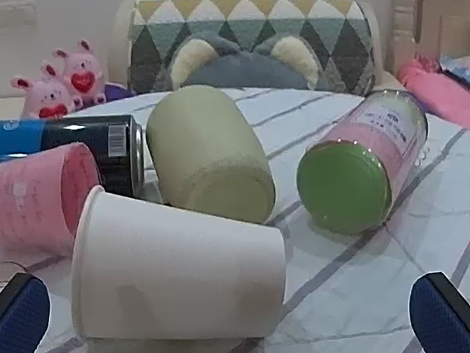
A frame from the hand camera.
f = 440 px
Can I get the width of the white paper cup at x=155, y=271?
0.057 meters
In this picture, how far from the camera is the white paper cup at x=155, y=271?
Looks like 0.168 meters.
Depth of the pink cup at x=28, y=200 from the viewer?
Depth: 0.227 meters.
